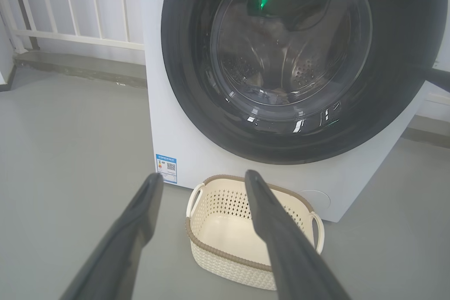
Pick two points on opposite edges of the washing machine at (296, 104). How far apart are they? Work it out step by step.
Real span ≈ 60.3 cm
Opposite edges: (149, 104), (419, 104)
Apparent span = 419 - 149 = 270 px
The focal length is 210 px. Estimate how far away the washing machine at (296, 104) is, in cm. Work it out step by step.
Depth = focal length × real span / apparent span = 210 × 60.3 / 270 = 46.9 cm
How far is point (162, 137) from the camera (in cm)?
61.0
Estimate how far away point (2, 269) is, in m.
0.473
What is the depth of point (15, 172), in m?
0.731
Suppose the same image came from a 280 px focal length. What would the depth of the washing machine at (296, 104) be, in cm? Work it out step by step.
Depth = focal length × real span / apparent span = 280 × 60.3 / 270 = 62.5 cm
